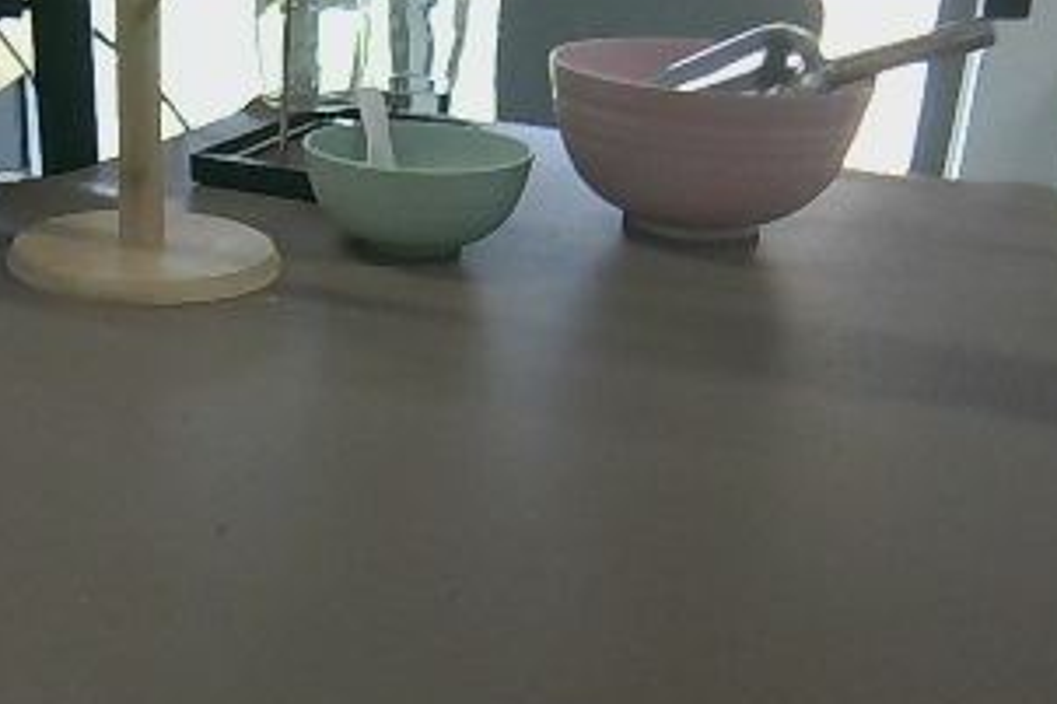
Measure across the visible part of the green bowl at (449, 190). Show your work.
Actual size ≈ 11.7 cm
Opposite edges: (316, 189), (523, 189)
Size in pixels = 523 − 316 = 207 px
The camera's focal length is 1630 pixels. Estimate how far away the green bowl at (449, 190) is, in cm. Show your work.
Depth = focal length × actual size / size in pixels = 1630 × 11.7 / 207 = 92.1 cm
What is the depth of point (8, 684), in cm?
49.7
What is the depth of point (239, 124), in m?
1.24
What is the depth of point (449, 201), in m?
0.91
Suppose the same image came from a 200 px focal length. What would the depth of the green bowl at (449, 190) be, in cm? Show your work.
Depth = focal length × actual size / size in pixels = 200 × 11.7 / 207 = 11.3 cm
